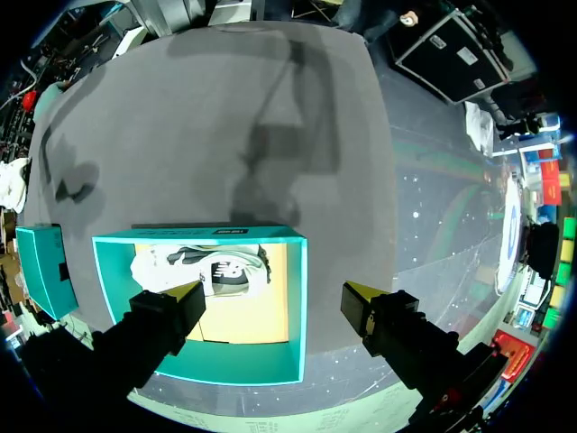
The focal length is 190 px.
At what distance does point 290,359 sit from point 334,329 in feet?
0.47

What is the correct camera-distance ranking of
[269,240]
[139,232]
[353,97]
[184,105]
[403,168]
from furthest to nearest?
1. [403,168]
2. [353,97]
3. [184,105]
4. [139,232]
5. [269,240]

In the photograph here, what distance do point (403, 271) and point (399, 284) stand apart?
0.353 feet

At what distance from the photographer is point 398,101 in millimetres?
1209

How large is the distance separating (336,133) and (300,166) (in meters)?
0.12

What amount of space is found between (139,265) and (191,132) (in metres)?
0.30

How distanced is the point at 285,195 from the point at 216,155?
165 mm

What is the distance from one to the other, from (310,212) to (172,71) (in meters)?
0.52

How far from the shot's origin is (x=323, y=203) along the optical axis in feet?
1.30

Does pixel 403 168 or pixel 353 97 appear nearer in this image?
pixel 353 97

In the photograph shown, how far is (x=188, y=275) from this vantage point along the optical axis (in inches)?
11.00

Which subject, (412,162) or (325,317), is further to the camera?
(412,162)

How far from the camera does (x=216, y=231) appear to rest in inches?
12.35

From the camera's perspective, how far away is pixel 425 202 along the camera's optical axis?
126.9 cm

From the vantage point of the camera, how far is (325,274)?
40.5 centimetres

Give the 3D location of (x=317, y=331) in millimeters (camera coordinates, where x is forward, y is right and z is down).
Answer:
(410, 90, 290)

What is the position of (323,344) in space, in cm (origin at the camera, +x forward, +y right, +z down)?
(41.5, 10.9, 33.9)

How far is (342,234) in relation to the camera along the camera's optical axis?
1.330ft

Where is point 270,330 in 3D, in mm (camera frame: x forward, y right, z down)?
(388, -28, 267)

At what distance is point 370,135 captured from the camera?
1.325 feet

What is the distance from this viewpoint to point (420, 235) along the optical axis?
4.160ft

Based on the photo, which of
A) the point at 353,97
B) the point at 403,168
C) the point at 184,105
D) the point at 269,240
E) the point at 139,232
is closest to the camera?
the point at 269,240

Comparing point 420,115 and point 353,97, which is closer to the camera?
point 353,97
